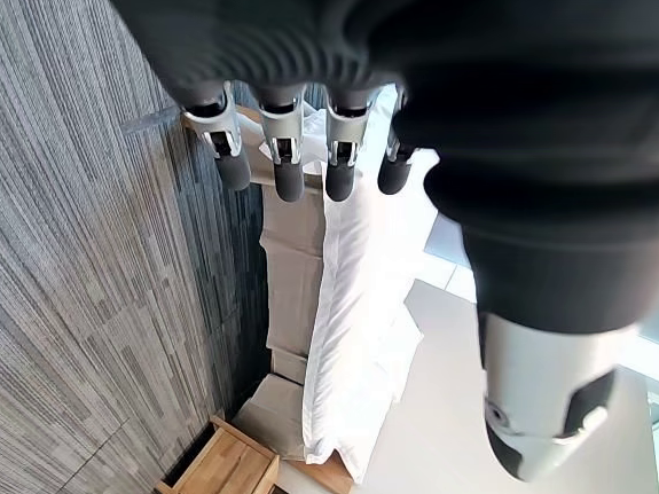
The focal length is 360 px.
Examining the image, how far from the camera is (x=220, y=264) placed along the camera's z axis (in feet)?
3.73

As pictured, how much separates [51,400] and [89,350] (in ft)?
0.43

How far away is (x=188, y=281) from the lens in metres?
1.04

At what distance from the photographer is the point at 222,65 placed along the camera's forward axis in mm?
78

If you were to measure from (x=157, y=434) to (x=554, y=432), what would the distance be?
137.2cm

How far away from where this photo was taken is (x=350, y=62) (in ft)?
0.24

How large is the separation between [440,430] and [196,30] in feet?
6.74

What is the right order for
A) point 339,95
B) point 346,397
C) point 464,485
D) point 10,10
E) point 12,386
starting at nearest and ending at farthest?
point 339,95 → point 10,10 → point 12,386 → point 346,397 → point 464,485

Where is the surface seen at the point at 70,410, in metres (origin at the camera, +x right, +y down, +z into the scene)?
(-0.626, 0.398, 0.862)

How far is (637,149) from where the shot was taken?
0.06 metres

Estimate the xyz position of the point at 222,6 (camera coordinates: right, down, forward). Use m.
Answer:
(-0.018, -0.040, 0.064)

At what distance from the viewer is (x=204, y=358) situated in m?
1.25

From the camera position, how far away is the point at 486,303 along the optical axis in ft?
0.29

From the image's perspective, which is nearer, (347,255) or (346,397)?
(347,255)

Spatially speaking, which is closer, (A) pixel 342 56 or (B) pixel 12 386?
(A) pixel 342 56

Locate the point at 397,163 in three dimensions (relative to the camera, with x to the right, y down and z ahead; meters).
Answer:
(0.027, -0.033, 0.147)

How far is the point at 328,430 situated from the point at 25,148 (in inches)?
51.57

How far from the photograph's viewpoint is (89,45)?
25.46 inches

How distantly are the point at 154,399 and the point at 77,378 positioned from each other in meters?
0.30

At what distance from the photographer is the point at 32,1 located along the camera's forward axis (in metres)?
0.56

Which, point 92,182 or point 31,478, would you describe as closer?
point 92,182

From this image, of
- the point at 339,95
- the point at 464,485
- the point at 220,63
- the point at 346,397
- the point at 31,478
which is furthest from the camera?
the point at 464,485

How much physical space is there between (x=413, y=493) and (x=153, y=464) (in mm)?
1139
